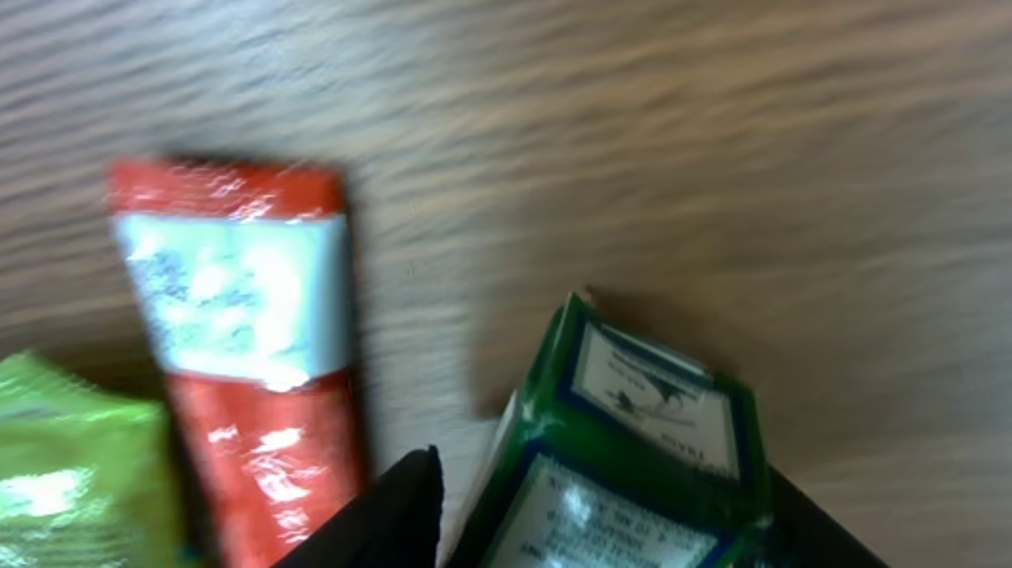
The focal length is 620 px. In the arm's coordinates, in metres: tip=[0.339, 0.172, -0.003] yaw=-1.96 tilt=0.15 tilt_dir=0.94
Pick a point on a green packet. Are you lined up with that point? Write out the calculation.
Green packet: at (618, 511)
Going straight down, the gripper lands at: (584, 480)
Gap right in the picture ≈ 0.007 m
Gap up in the picture ≈ 0.015 m, after correcting for the viewing angle (in raw pixels, the point is below the landing spot)
Picture right, in the arm's axes = (cos(yaw), sin(yaw)) = (cos(-1.96), sin(-1.96)) = (-0.379, -0.925)
Picture up, in the arm's axes = (-sin(yaw), cos(yaw)) = (0.925, -0.379)
Move = gap right * picture right + gap up * picture up = 0.007 * (-0.379, -0.925) + 0.015 * (0.925, -0.379) = (0.011, -0.012) m
Goal = tip + move = (0.339, 0.172) + (0.011, -0.012) = (0.350, 0.160) m
Length of the move = sqrt(0.011^2 + (-0.012)^2) = 0.016 m
Lined up (within 0.02 m)? 0.016 < 0.02, so yes
